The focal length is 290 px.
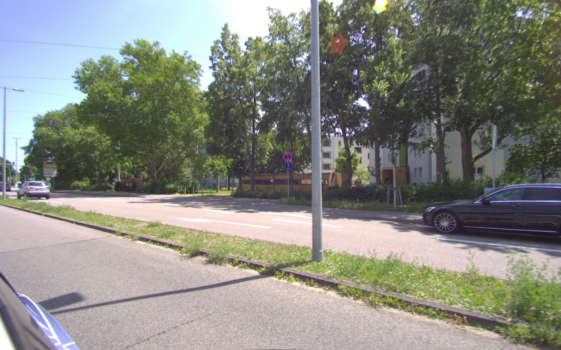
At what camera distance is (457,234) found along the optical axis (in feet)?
27.6

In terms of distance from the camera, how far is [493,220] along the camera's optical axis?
303 inches

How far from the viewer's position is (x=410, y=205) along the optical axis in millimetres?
14278

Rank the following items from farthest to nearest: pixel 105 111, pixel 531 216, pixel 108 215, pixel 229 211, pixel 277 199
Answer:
pixel 105 111, pixel 277 199, pixel 229 211, pixel 108 215, pixel 531 216

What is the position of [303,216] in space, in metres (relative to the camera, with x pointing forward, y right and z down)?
(13.55, 1.28, 1.91)

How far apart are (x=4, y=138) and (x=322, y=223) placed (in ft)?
86.0

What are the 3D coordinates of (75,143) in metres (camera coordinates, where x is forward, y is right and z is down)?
(54.26, -37.40, -5.43)

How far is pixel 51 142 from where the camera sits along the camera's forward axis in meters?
52.4

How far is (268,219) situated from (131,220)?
5436 millimetres

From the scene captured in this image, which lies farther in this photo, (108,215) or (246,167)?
(246,167)

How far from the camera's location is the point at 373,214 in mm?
13590

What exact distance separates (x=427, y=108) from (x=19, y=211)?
73.5ft

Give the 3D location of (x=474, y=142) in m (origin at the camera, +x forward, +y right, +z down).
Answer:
(29.08, 19.73, -3.06)

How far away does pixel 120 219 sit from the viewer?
35.8 ft

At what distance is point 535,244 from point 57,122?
6879 centimetres

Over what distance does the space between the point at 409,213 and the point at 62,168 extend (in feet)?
230

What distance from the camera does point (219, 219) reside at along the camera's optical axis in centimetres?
1190

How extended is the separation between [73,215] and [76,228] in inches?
174

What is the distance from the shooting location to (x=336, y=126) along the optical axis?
2137 cm

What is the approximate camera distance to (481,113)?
1612cm

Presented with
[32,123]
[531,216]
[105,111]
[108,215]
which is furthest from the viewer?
[32,123]

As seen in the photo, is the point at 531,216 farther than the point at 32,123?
No
